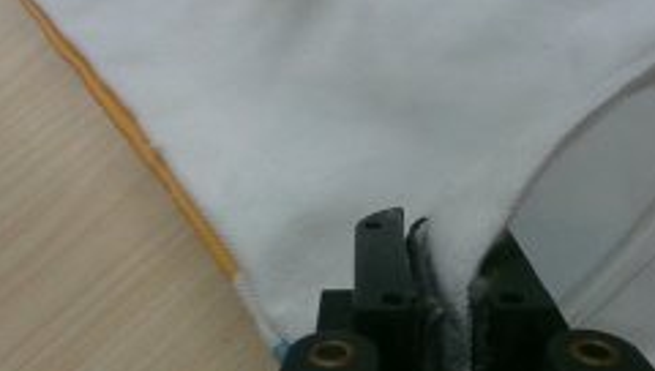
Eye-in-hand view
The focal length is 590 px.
### Camera distance of the point at column 246, row 208?
a. 46.3 cm
b. 28.7 cm
c. 17.8 cm
c. 17.8 cm

### Is the camera closer to the point at column 154, row 192 than to the point at column 64, row 28?
a. No
b. Yes
b. Yes

### If I'm looking through this camera, how far away is the point at column 249, row 369?
a. 33.9 cm
b. 15.9 cm
b. 15.9 cm

### How far away does the point at column 69, row 121 sit from the point where this was shot?
a. 11.3 cm
b. 23.8 cm
b. 23.8 cm

### Based on this photo, what's the distance between the point at column 249, row 369 and the point at column 64, row 28?
a. 8.5 cm
b. 15.7 cm
c. 28.7 cm
d. 4.7 cm
b. 15.7 cm

